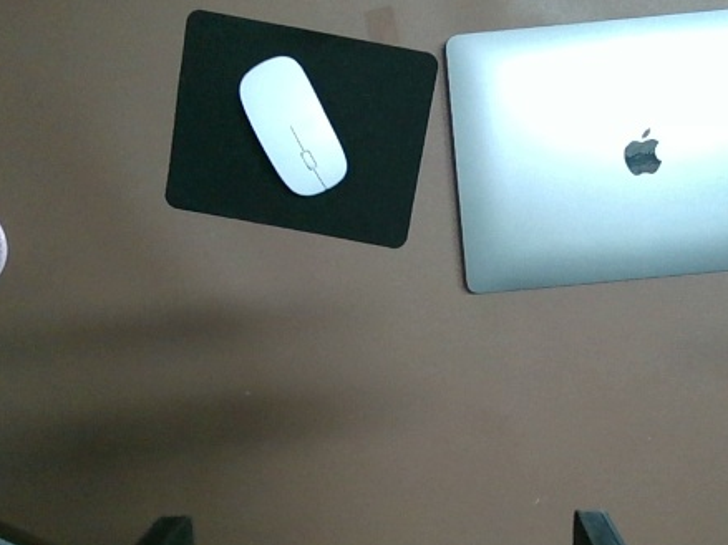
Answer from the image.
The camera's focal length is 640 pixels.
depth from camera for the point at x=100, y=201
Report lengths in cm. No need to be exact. 57 cm
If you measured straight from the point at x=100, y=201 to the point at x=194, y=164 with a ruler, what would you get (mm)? 89 mm
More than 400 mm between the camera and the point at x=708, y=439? yep
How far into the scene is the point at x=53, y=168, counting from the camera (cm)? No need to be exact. 57 cm
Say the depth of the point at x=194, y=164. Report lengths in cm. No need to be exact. 55 cm
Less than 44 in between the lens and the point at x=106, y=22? yep
